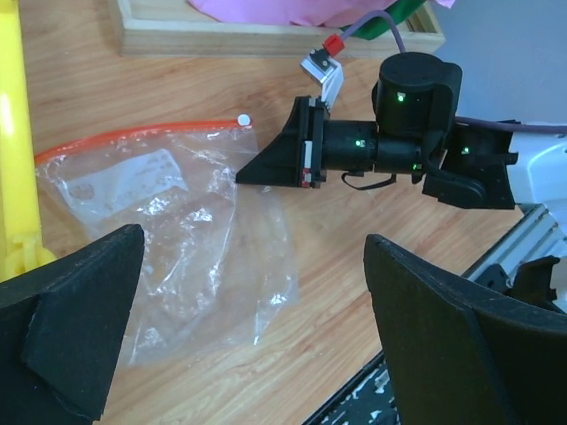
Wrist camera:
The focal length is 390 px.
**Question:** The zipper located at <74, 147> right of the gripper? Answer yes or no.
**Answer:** no

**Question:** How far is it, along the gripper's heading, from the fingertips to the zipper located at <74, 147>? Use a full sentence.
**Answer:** Depth-wise, along the approach, the zipper located at <74, 147> lies in front of the fingers by 0.222 metres.

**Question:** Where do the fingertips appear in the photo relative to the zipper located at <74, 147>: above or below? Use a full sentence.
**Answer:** The fingertips appear below the zipper located at <74, 147> in the photo.

